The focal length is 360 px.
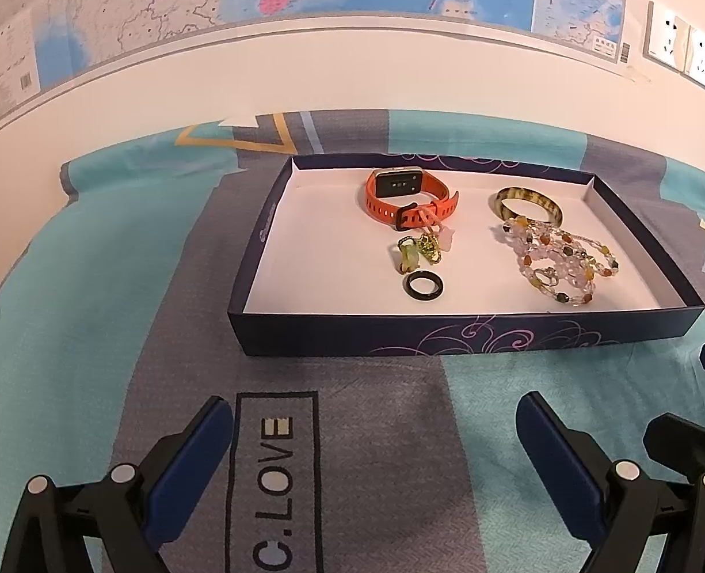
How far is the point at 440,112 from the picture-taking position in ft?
1.153

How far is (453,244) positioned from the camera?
240 mm

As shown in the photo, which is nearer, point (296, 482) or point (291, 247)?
point (296, 482)

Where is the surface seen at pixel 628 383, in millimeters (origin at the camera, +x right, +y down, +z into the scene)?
(157, 54, 151)

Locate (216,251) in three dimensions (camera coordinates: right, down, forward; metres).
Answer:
(-0.098, -0.026, 0.242)

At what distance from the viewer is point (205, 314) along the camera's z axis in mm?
197

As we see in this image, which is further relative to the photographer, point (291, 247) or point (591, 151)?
point (591, 151)

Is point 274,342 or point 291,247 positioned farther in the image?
point 291,247

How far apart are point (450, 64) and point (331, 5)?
5.61 inches

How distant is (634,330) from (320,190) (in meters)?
0.262

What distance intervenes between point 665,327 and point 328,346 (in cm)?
21.2

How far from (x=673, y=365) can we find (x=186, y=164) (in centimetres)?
48.9

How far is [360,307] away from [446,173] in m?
0.167

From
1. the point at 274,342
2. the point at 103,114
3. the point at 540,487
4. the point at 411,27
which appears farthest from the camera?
the point at 103,114

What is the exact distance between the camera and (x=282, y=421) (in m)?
0.150

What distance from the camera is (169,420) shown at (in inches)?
5.79

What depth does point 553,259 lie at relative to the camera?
219mm

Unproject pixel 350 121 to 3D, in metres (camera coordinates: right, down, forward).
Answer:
(-0.004, -0.176, 0.348)

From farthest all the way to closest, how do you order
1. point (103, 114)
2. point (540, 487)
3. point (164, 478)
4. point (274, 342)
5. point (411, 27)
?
1. point (103, 114)
2. point (411, 27)
3. point (274, 342)
4. point (540, 487)
5. point (164, 478)

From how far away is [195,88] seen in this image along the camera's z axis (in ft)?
1.076

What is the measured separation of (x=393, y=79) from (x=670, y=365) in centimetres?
36.4

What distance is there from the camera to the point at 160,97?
0.329 m

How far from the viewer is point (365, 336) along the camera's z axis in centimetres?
16.3
